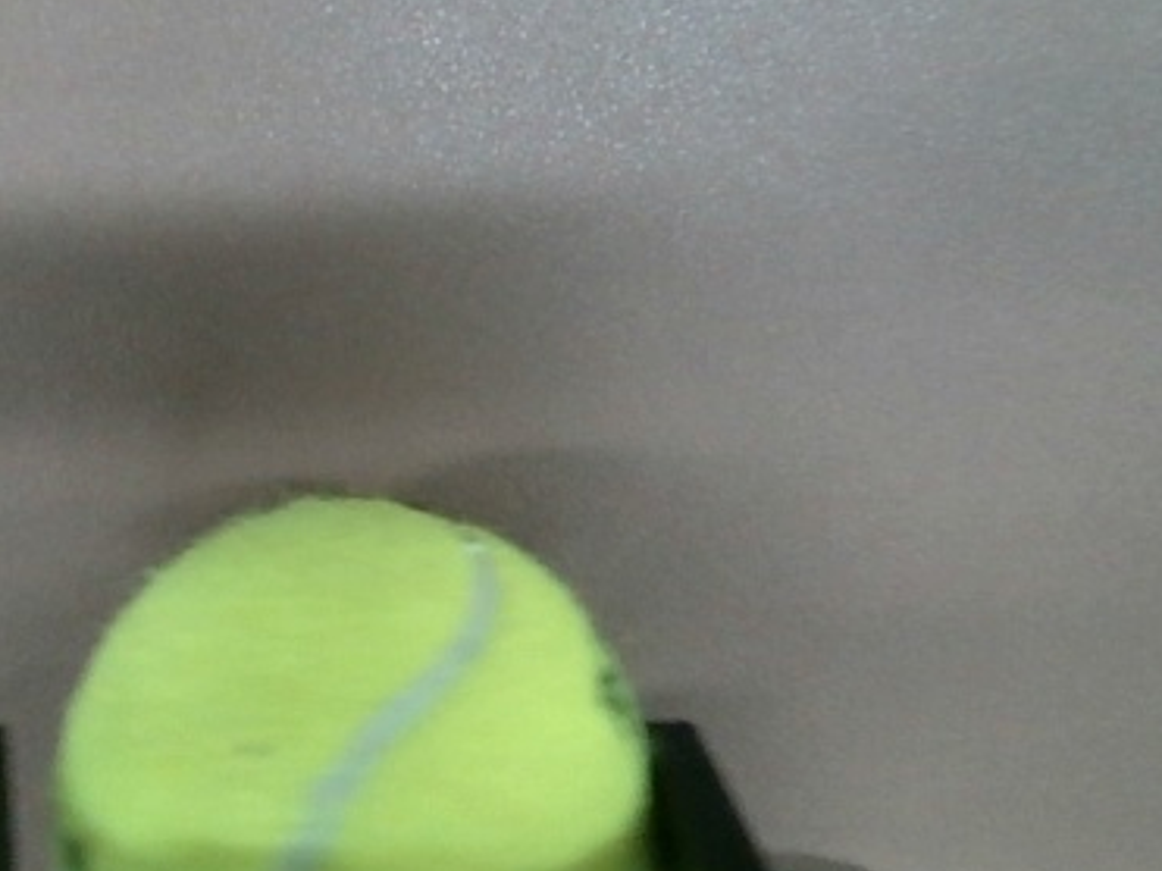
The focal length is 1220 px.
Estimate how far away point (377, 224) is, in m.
0.160
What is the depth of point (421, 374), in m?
0.162
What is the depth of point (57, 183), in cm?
15.9
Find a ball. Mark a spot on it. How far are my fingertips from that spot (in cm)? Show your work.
Where the fingertips would meet: pixel (322, 759), depth ≈ 16.4 cm
Ball: pixel (349, 769), depth ≈ 11.3 cm
Ahead = object depth - fingertip depth = 11.3 - 16.4 = -5.1 cm
Right of the fingertips ≈ 0.6 cm
Down from the fingertips ≈ -1.8 cm
Distance = sqrt(ahead^2 + right^2 + down^2) = sqrt((-5.1)^2 + 0.6^2 + (-1.8)^2) = 5.4 cm
